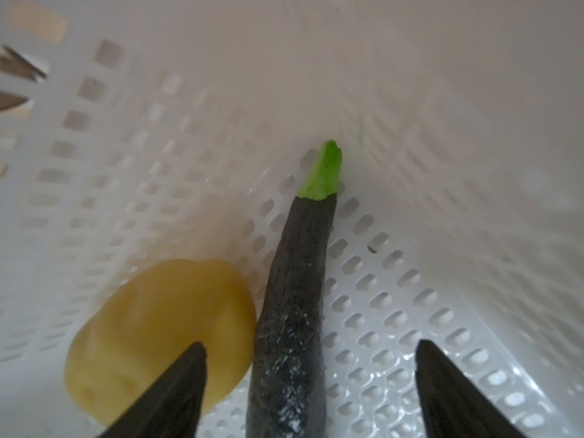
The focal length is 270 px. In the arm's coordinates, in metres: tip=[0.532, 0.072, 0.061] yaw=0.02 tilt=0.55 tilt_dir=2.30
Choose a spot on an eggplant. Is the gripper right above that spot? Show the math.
Eggplant: at (287, 393)
Spot straight below the gripper: (320, 338)
Error right in the image: about -0.011 m
Error up in the image: about -0.020 m
Image right, in the arm's axes = (cos(yaw), sin(yaw)) = (cos(0.02), sin(0.02)) = (1.000, 0.020)
Image up, in the arm's axes = (-sin(yaw), cos(yaw)) = (-0.020, 1.000)
Move = error right * image right + error up * image up = -0.011 * (1.000, 0.020) + (-0.020) * (-0.020, 1.000) = (-0.011, -0.020) m
New position = tip + move = (0.532, 0.072) + (-0.011, -0.020) = (0.521, 0.052) m
Distance to move = sqrt((-0.011)^2 + (-0.020)^2) = 0.023 m
Lined up (within 0.02 m)? 0.023 >= 0.02, so no
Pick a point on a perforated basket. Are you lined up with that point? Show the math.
Perforated basket: at (127, 101)
Spot straight below the gripper: (320, 338)
Error right in the image: about -0.042 m
Error up in the image: about 0.078 m
Image right, in the arm's axes = (cos(yaw), sin(yaw)) = (cos(0.02), sin(0.02)) = (1.000, 0.020)
Image up, in the arm's axes = (-sin(yaw), cos(yaw)) = (-0.020, 1.000)
Move = error right * image right + error up * image up = -0.042 * (1.000, 0.020) + 0.078 * (-0.020, 1.000) = (-0.044, 0.077) m
New position = tip + move = (0.532, 0.072) + (-0.044, 0.077) = (0.488, 0.149) m
Distance to move = sqrt((-0.044)^2 + 0.077^2) = 0.089 m
Lined up (within 0.02 m)? 0.089 >= 0.02, so no
